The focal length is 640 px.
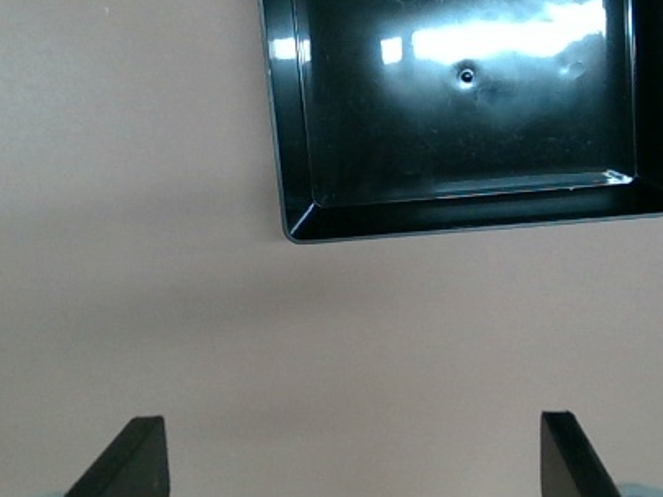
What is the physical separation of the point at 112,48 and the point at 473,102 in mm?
335

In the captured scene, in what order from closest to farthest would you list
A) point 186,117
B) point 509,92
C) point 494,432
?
point 509,92 < point 186,117 < point 494,432

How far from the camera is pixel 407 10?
1.812ft

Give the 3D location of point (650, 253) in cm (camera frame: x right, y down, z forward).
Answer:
(30.3, 0.5, 57.7)

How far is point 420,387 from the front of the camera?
63.5 centimetres

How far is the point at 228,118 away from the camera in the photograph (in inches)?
23.38

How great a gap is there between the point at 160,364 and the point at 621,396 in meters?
0.457

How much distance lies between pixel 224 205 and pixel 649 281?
412mm

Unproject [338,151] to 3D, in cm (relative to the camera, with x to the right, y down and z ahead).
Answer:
(0.7, -9.1, 59.0)

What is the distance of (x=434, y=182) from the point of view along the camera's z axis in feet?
1.924

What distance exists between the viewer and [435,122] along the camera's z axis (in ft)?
1.880

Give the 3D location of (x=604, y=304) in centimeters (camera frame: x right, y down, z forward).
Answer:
(26.3, 5.4, 59.4)

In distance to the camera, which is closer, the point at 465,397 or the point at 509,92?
the point at 509,92

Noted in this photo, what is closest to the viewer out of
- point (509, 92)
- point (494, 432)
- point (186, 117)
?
point (509, 92)

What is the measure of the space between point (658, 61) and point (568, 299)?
0.767 feet

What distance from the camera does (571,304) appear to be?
1.960 ft

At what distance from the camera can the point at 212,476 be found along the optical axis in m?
0.684

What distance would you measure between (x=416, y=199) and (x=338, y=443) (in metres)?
0.261

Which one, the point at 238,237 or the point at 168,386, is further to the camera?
the point at 168,386

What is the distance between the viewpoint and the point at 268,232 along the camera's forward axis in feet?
2.020

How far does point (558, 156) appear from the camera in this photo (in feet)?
1.862

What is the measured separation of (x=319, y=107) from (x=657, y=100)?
29.8 centimetres

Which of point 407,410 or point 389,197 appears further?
point 407,410
